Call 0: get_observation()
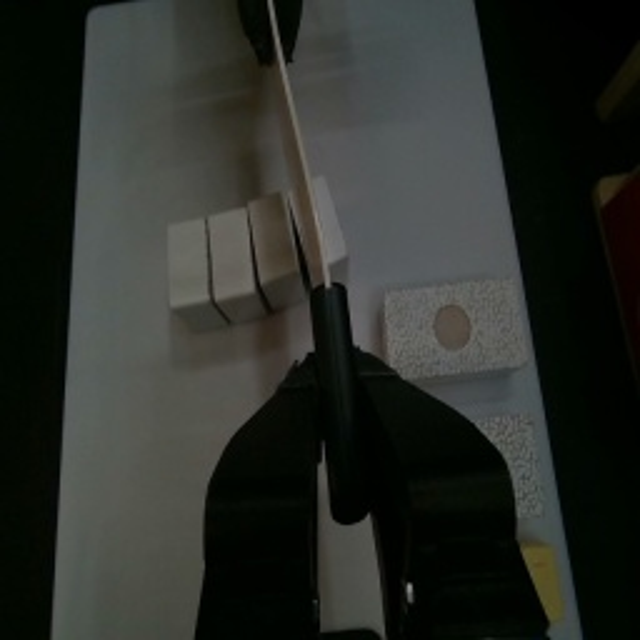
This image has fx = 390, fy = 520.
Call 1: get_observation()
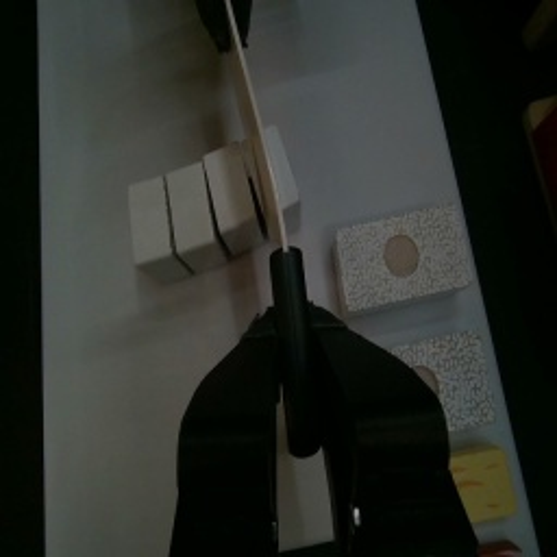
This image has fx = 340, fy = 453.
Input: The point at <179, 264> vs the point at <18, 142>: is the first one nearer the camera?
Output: yes
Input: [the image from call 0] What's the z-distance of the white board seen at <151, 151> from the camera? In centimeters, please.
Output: 27 cm
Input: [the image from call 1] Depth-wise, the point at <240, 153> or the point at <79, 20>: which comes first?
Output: the point at <240, 153>
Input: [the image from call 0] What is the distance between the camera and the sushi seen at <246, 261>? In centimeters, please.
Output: 20 cm
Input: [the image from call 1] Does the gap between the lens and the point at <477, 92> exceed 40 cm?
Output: no
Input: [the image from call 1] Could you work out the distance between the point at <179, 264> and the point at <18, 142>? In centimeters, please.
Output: 16 cm
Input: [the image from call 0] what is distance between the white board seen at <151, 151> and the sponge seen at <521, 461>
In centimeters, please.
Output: 27 cm
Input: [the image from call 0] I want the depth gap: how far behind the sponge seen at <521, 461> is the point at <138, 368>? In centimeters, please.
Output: 4 cm
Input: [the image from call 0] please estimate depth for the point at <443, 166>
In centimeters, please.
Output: 25 cm
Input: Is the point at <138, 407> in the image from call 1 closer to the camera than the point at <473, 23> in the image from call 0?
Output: yes
